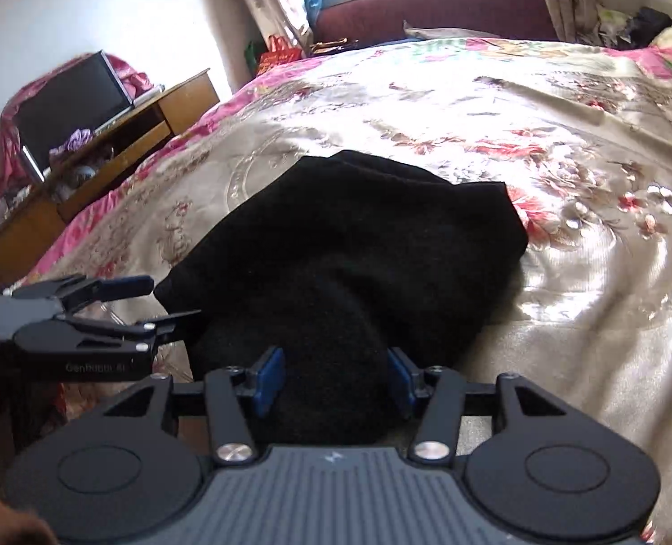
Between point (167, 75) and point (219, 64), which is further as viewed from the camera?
point (219, 64)

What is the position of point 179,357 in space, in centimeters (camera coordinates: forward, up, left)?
(27.4, -7.6, 14.2)

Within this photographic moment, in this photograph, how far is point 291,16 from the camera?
1.818 metres

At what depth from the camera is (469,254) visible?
0.709 feet

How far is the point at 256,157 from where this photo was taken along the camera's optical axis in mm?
527

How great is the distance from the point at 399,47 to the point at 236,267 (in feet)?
3.858

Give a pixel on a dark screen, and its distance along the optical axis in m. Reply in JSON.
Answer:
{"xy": [72, 104], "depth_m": 1.095}

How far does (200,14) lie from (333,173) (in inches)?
97.14

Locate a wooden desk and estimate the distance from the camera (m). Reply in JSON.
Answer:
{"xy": [126, 131], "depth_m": 1.204}

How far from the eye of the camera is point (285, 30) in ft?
6.204

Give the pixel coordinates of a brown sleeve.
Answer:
(5,535)

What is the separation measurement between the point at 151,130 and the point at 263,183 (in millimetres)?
1162

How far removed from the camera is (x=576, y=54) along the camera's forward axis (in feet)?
2.078

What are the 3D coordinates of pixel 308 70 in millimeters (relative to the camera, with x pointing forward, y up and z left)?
(1108, 767, 102)

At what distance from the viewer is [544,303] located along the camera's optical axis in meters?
0.209

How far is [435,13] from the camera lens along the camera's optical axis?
1.557 metres

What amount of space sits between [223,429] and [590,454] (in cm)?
7.7

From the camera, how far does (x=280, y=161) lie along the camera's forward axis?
48.5 centimetres

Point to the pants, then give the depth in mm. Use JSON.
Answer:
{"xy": [360, 239], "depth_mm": 236}

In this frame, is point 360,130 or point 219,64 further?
point 219,64

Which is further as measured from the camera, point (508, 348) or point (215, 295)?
point (215, 295)
